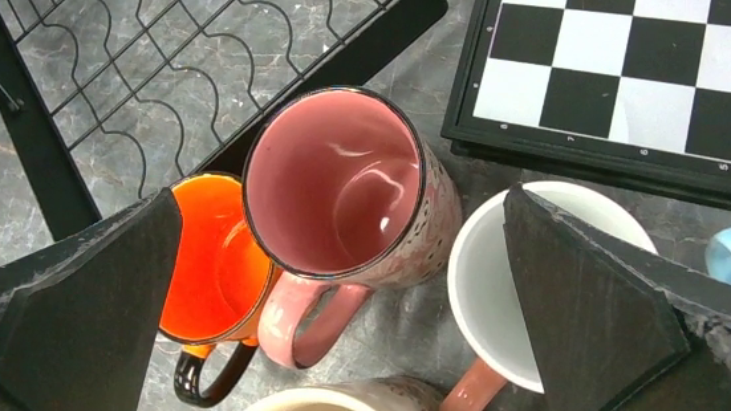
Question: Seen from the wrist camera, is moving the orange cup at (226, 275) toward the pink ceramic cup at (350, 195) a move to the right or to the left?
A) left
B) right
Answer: B

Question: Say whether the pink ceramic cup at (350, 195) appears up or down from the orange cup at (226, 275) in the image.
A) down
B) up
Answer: B

